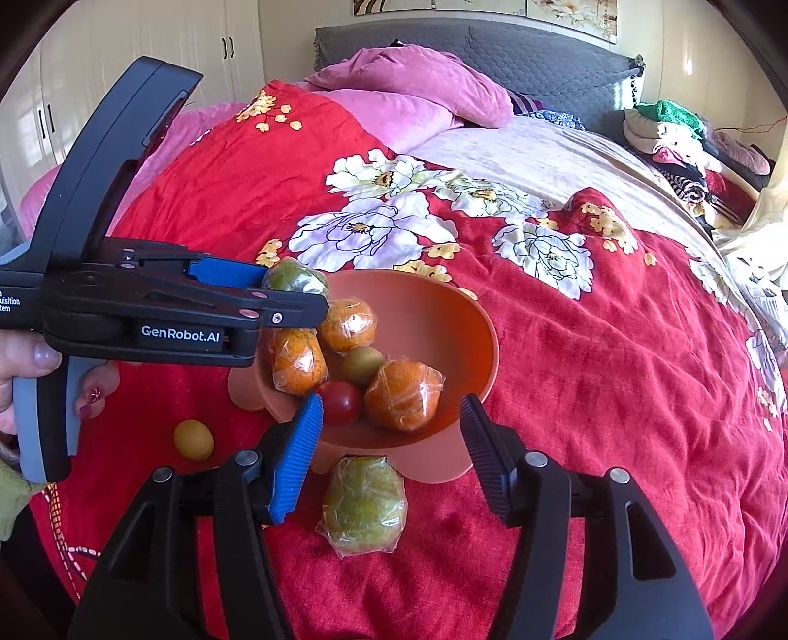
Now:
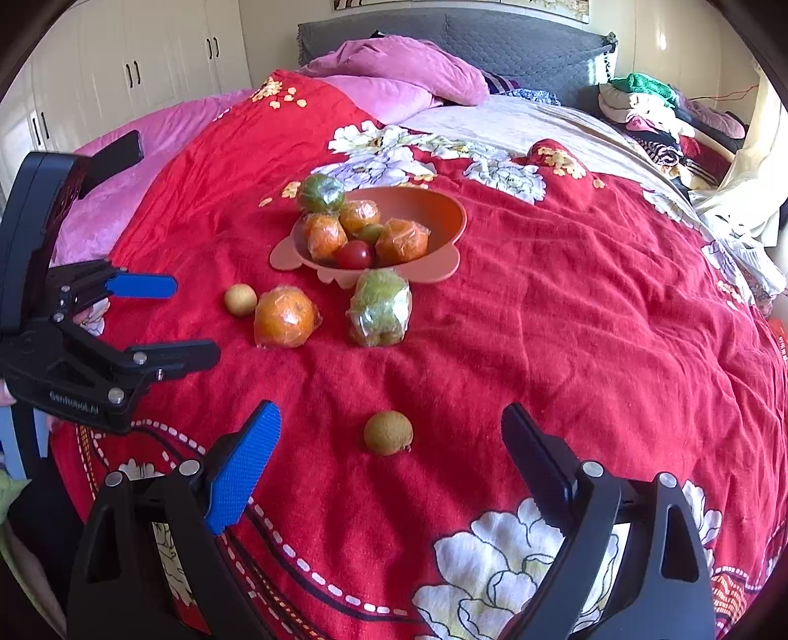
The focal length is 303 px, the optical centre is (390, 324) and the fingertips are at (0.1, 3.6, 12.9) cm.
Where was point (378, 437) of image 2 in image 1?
out of view
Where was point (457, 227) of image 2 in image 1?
[484, 376]
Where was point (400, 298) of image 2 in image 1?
[390, 520]
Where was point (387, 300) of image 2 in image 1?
[371, 523]
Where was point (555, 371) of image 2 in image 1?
[565, 605]
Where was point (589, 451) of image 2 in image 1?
out of view
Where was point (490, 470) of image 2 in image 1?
out of view
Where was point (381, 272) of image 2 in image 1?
[367, 471]
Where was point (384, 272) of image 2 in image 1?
[372, 469]
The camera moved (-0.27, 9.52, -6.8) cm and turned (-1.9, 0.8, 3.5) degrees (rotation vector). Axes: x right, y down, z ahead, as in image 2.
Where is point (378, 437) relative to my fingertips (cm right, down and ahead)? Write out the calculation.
Match in image 1: out of view, so can't triangulate
Depth by eye ≈ 13.7 cm
Right of the camera ≈ -0.6 cm
Down from the camera ≈ 5.3 cm
Offset = (right, down, depth) - fingertips = (-0.6, 5.3, 13.7) - (0.1, 3.6, 12.9) = (-0.7, 1.7, 0.8) cm
Would closing now pinch that exact spot? no
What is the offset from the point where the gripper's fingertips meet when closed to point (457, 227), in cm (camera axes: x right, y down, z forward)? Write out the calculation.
Match in image 1: (484, 376)
Lens distortion: small
With the camera's turn undone = (484, 376) rotated by (1.9, -0.8, -3.5) degrees = (482, 360)
Shift in y = 360 - 227 = 133 px
Pixels from centre = 360 - 324 = 36 px
Depth = (focal length * move down - pixels from centre * move ahead) / shift = (303 * 9.52 - 36 * (-6.8)) / 133 = (2884.56 - (-244.8)) / 133 = 3129.36 / 133 = 23.5 cm
Right of the camera ≈ 5.5 cm
Down from the camera ≈ -8.0 cm
Offset = (right, down, depth) - fingertips = (5.5, -8.0, 23.5) - (0.1, 3.6, 12.9) = (5.4, -11.6, 10.6) cm
Would closing now pinch that exact spot? no
